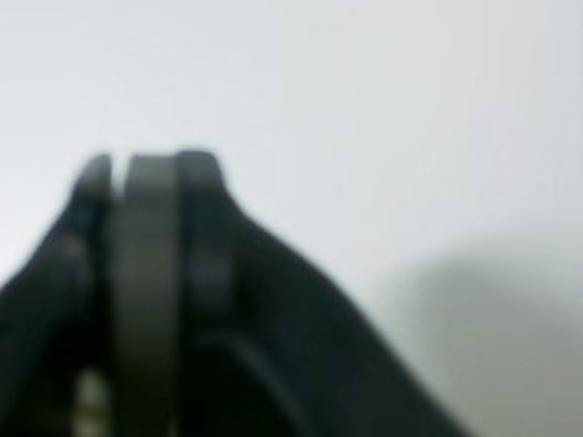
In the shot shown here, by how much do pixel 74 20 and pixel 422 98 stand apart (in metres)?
0.09

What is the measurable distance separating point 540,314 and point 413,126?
0.05m

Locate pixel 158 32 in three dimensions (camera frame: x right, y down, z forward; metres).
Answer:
(-0.032, -0.044, 0.197)

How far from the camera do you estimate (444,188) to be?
0.18 meters

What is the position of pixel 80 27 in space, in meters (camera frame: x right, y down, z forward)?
(-0.053, -0.047, 0.201)

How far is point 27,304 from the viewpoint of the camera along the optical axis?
0.09 m

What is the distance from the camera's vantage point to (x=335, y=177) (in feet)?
0.60

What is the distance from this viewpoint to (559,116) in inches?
7.04

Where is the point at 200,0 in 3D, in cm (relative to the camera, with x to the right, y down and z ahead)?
(-2.2, -5.2, 19.7)

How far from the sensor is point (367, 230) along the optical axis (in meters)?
0.18

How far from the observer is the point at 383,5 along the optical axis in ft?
0.62

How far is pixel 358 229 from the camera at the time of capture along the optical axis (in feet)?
0.59

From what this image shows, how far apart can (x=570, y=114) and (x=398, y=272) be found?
0.05m

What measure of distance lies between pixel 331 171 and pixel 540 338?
0.05m

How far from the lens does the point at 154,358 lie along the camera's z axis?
92mm

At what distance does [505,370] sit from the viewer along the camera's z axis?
0.17m
